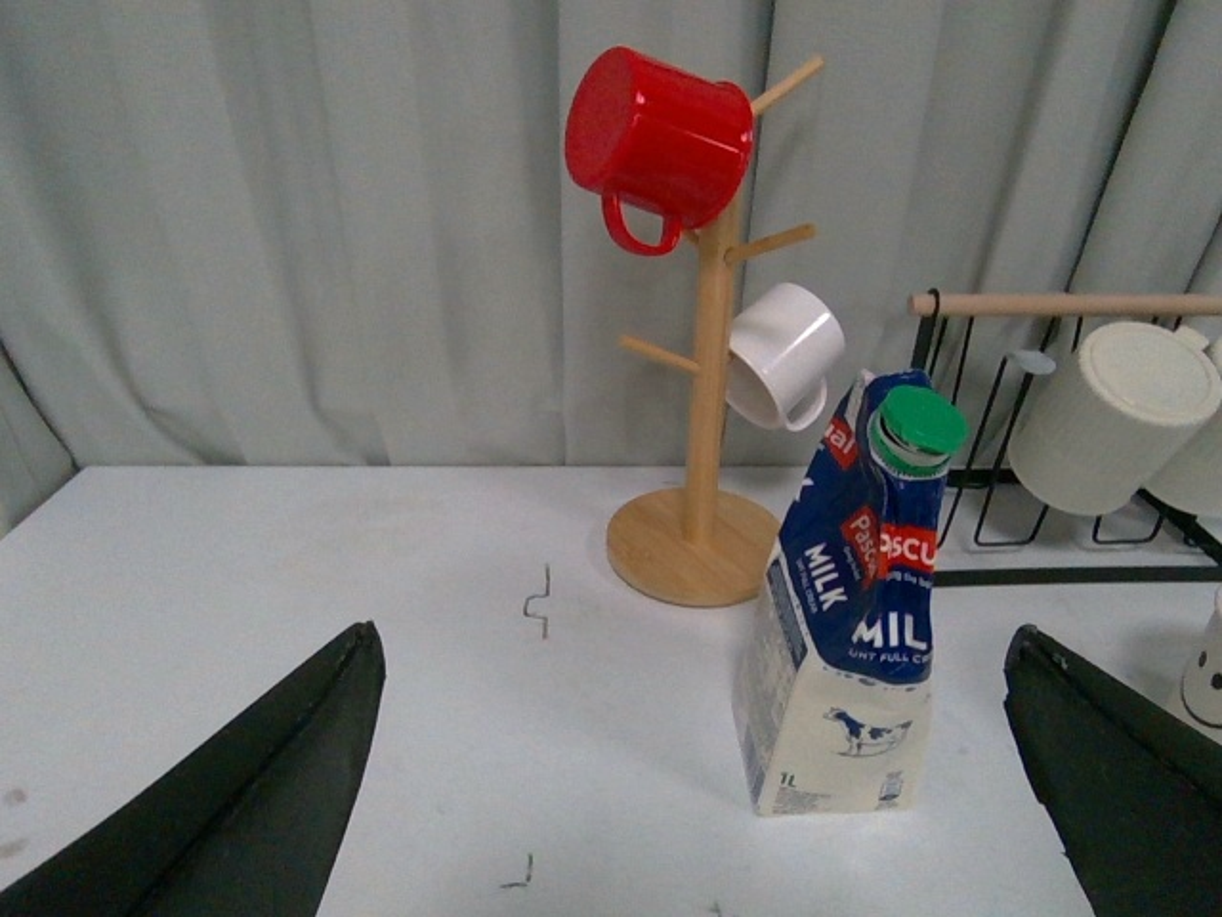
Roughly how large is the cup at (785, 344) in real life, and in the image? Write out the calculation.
Actual size: about 9.4 cm
Edge pixels: (757, 425), (805, 288)
Size in the image = sqrt((805 - 757)^2 + (425 - 288)^2) = 145 px
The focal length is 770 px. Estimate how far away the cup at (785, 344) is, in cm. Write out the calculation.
Distance from the camera = focal length * actual size / size in the image = 770 * 9.4 / 145 = 49.9 cm
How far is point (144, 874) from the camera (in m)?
0.06
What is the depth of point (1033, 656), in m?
0.09
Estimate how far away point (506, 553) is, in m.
0.54
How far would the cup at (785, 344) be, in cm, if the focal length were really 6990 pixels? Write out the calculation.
Distance from the camera = focal length * actual size / size in the image = 6990 * 9.4 / 145 = 453.1 cm
